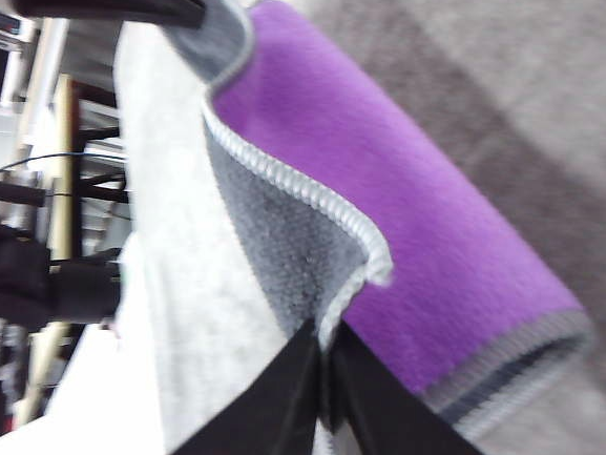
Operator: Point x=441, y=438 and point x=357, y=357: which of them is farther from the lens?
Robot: point x=357, y=357
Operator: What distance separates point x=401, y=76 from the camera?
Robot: 19.8 cm
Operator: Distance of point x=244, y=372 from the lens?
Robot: 27.5 cm
